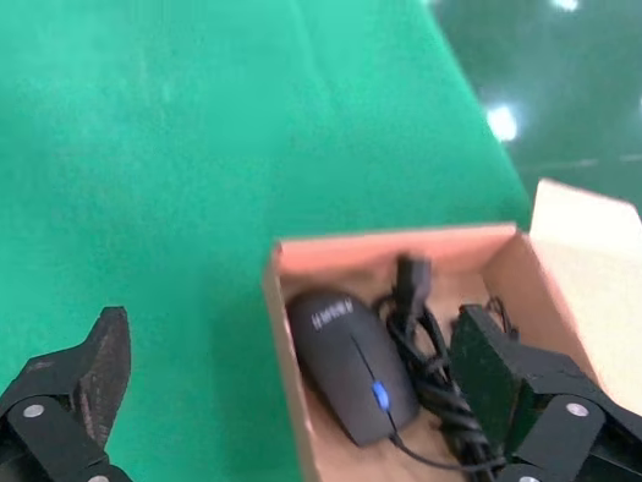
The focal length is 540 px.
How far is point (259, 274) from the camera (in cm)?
36.7
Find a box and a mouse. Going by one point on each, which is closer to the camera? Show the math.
Box: pixel (579, 280), depth ≈ 37.9 cm
Mouse: pixel (349, 357), depth ≈ 30.9 cm
Depths: 30.9 < 37.9
Closer to the camera: mouse
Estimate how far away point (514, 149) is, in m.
0.473
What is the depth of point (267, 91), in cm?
45.6
